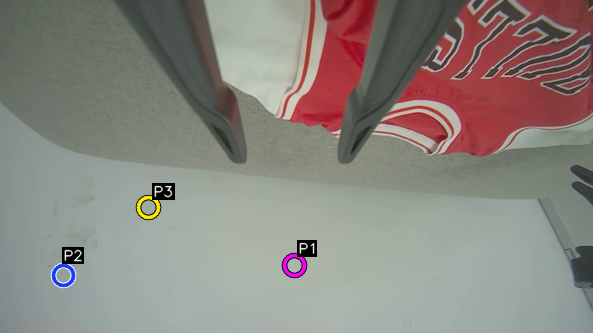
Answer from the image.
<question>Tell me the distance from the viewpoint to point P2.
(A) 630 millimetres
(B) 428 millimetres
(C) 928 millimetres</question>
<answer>B</answer>
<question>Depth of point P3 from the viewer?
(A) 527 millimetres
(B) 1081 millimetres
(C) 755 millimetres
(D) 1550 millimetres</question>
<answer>A</answer>
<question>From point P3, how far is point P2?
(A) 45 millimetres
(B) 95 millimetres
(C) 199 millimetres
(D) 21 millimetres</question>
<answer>C</answer>
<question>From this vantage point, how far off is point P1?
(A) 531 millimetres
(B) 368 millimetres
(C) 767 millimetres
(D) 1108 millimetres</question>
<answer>A</answer>
